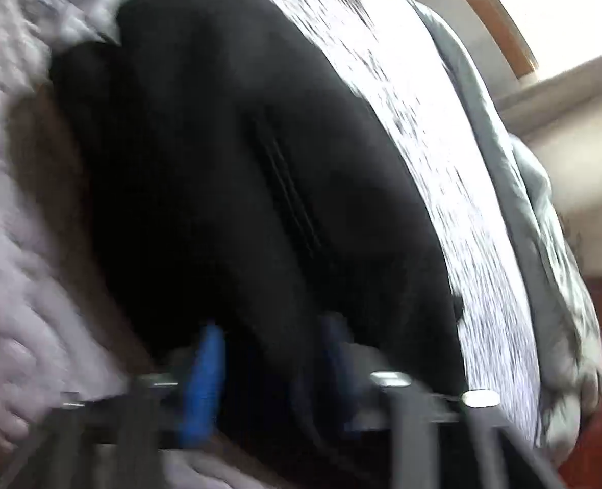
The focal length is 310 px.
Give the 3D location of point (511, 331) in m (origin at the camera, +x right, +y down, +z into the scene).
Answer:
(0.514, 0.207, 0.612)

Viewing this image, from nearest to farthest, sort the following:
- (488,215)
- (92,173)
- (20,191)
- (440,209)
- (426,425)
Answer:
(426,425)
(20,191)
(92,173)
(440,209)
(488,215)

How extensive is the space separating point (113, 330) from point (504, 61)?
2.178m

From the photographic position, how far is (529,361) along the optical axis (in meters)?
0.711

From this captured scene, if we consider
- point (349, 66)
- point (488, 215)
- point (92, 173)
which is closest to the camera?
point (92, 173)

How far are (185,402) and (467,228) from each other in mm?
554

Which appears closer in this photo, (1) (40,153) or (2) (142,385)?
(2) (142,385)

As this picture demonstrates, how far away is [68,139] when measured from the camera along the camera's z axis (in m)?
0.110

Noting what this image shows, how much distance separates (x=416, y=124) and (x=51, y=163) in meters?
0.494

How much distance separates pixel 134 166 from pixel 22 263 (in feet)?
0.206

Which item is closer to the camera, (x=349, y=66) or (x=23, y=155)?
(x=23, y=155)

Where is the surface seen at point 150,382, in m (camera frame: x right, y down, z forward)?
(-0.037, 0.035, 0.067)

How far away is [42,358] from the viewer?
85 mm

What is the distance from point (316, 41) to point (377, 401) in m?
0.361

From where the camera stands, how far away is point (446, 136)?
649mm

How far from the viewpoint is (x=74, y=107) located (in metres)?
0.107

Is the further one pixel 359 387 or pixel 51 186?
pixel 51 186

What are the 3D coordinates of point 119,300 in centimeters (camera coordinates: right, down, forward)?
(-7.7, 2.4, 11.6)

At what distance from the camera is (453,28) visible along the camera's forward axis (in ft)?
4.598

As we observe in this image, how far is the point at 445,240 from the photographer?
0.386 metres

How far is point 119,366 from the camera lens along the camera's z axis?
0.107 meters

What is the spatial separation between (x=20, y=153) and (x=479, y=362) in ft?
1.770

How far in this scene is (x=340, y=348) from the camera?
0.292 ft
